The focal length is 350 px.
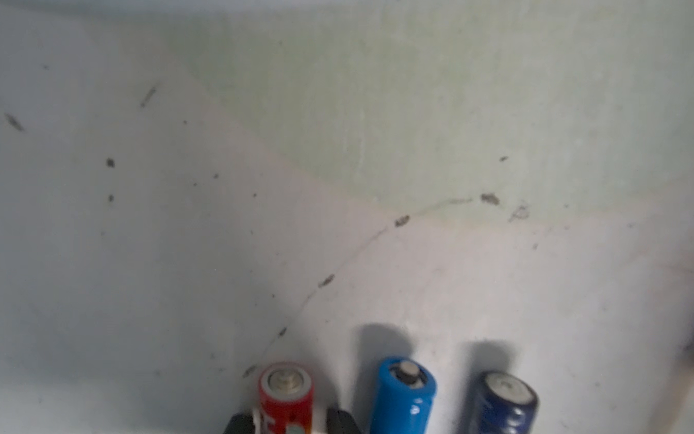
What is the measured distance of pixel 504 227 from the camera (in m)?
0.090

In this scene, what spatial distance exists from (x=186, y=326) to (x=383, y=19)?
7.8cm

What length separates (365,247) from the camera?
8.4 cm

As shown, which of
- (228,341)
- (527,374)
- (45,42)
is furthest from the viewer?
(527,374)

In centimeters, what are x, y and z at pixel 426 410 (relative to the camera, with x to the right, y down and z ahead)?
(1.8, 4.3, 8.8)

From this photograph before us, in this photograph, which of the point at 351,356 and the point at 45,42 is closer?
the point at 45,42

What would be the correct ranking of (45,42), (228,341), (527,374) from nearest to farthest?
1. (45,42)
2. (228,341)
3. (527,374)

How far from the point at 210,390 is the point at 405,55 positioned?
3.48 inches

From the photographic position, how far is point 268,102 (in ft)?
0.232

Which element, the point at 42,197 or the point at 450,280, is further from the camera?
the point at 450,280

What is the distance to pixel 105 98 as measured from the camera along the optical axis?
6.3 centimetres

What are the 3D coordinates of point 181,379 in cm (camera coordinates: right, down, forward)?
(-4.3, 3.9, 8.4)

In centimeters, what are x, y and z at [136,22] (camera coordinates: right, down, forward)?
(-4.1, -3.5, 6.1)

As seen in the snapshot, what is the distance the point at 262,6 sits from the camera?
6.6 cm

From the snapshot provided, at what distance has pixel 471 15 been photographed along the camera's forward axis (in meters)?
0.075

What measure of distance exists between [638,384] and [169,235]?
13.5cm

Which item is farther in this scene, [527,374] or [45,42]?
[527,374]

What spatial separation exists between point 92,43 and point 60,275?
0.159 ft

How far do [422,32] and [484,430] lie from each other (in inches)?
3.61

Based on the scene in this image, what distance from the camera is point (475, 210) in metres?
0.088

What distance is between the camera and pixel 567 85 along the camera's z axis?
84 millimetres

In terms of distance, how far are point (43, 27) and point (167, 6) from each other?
2.4 centimetres

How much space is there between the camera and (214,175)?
72 mm
